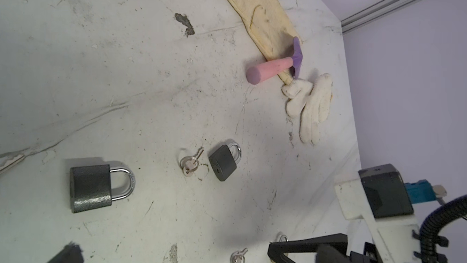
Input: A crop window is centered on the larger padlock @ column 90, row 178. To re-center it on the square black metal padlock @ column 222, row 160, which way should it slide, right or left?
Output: right
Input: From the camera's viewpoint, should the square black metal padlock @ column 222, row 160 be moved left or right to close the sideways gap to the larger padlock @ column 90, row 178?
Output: left
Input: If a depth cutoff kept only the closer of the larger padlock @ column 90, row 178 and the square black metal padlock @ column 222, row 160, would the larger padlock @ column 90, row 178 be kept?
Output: yes
